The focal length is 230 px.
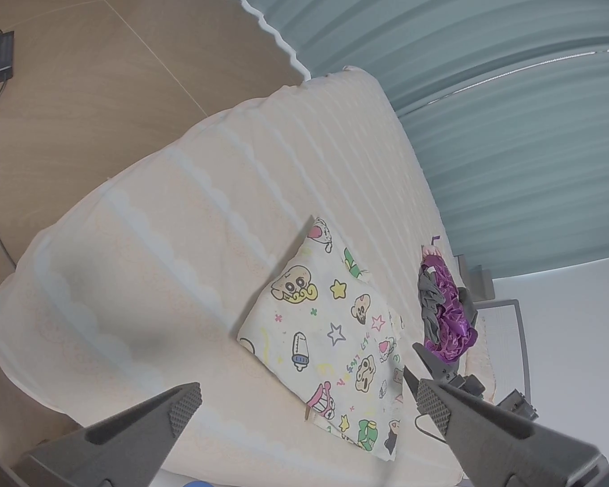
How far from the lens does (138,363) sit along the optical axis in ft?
0.40

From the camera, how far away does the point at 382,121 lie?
0.83 m

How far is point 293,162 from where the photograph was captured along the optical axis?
33.0 cm

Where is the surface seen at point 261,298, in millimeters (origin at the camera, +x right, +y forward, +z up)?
(-39, 205, -50)

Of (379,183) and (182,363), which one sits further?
(379,183)

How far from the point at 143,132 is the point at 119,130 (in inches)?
2.80

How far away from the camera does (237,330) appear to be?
0.19m

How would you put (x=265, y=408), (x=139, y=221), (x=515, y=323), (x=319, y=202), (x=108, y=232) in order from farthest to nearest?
(x=515, y=323)
(x=319, y=202)
(x=265, y=408)
(x=139, y=221)
(x=108, y=232)

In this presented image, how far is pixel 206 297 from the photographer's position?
17.6cm

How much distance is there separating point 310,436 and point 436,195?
6.064ft

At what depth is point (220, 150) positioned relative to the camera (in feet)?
0.79

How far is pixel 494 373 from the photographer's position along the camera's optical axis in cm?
122.2

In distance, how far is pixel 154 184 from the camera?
0.578ft

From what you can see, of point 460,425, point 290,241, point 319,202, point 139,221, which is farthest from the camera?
point 319,202

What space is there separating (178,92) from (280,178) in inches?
28.28

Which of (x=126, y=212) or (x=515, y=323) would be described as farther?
(x=515, y=323)

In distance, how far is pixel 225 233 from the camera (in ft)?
0.70

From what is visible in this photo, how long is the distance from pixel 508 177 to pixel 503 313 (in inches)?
43.49

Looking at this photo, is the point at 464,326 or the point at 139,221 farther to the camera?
the point at 464,326

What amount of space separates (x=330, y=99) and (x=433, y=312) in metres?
0.63

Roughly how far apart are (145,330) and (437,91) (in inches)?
67.08

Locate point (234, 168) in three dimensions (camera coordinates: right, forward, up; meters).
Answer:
(-0.076, 0.246, 0.083)

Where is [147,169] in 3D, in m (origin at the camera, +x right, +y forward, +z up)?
(-0.136, 0.178, 0.068)
